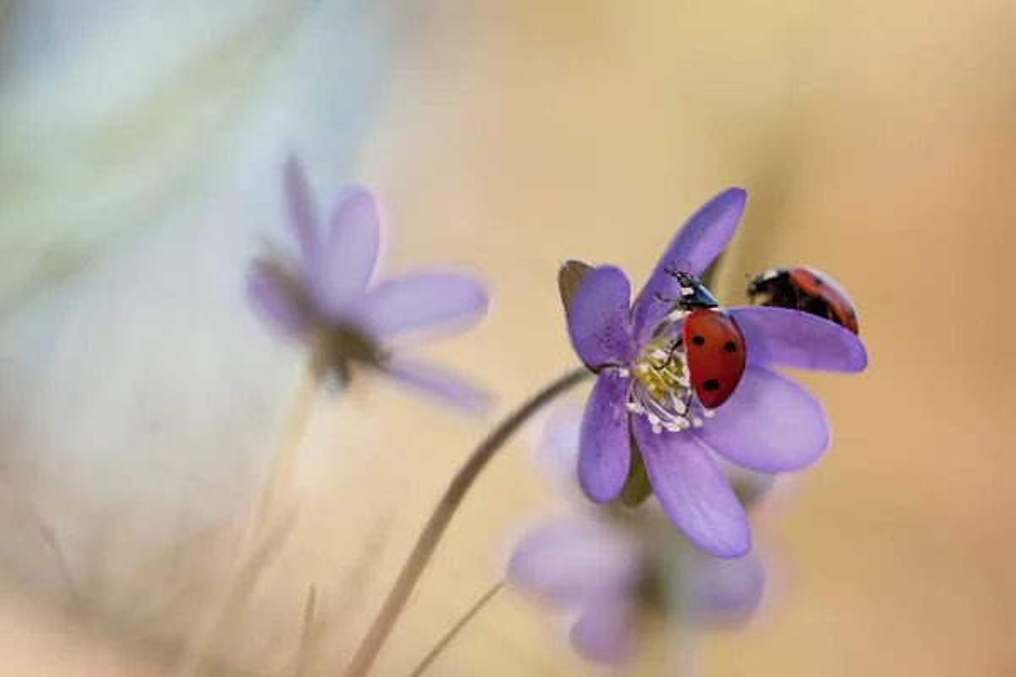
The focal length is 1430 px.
Query: Would you say the blurred flower petal near (573, 561) or the ladybug wing case near (713, 354) is farther from the camera? Answer in JSON.
Result: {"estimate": "blurred flower petal"}
Query: From this vantage point, how far off is the second ladybug near (805, 295)? I need it in cm. No need to be exact. Answer in JSON.
Result: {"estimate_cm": 10}
Query: The spot at pixel (5, 413) vs the flower petal near (688, 256): how much deeper into the scene is the first? I need it in cm. No need to be exact. Answer in JSON.
Result: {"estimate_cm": 5}
Query: How far does the spot at pixel (349, 322) lie from the point of view of this shot? I need it in cm. No need to be exact. Answer in JSON.
Result: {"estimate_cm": 10}
